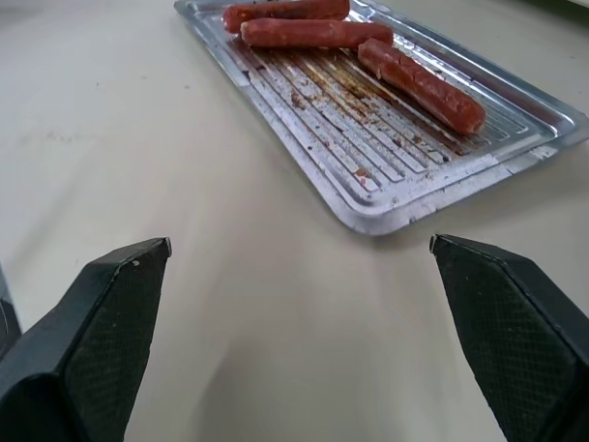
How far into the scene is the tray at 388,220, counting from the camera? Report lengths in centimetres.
The depth is 14.1 centimetres.
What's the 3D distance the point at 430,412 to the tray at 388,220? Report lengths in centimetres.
Roughly 6.4 centimetres.
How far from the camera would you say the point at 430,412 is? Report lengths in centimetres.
The point at 430,412 sits about 10.6 centimetres away.
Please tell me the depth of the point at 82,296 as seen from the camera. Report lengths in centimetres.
It's about 6.2 centimetres away.
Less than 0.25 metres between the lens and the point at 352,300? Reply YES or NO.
YES
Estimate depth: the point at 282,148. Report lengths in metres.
Depth: 0.174 metres.
